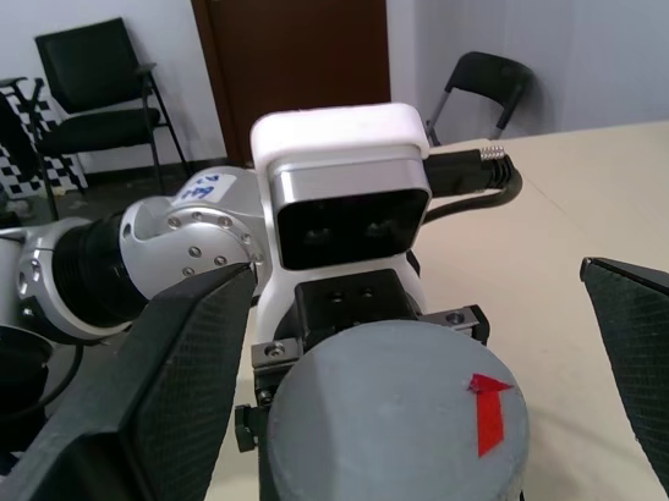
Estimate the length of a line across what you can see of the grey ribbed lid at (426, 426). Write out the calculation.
Physical size ≈ 4.4 cm
Opposite edges: (269, 426), (527, 426)
Apparent size = 527 - 269 = 258 px
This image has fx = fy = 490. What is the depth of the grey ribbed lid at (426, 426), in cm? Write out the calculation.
Distance from the camera = focal length × physical size / apparent size = 490 × 4.4 / 258 = 8.4 cm
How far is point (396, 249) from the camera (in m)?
0.153
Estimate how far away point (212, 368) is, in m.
0.077
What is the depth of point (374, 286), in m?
0.157
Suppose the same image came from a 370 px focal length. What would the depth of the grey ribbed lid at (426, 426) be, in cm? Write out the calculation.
Distance from the camera = focal length × physical size / apparent size = 370 × 4.4 / 258 = 6.3 cm
